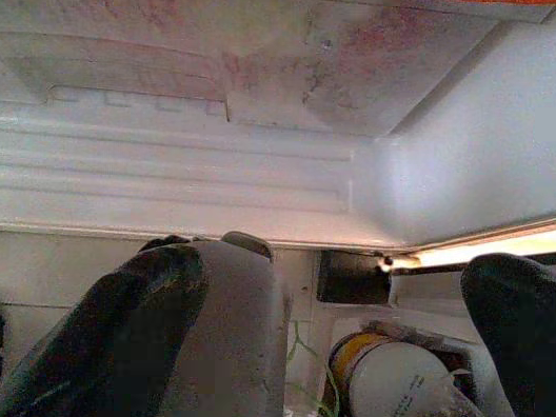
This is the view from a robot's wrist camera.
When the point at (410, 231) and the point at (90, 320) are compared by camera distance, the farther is the point at (410, 231).
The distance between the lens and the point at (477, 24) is 25.2 centimeters.
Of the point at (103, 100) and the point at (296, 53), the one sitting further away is the point at (103, 100).
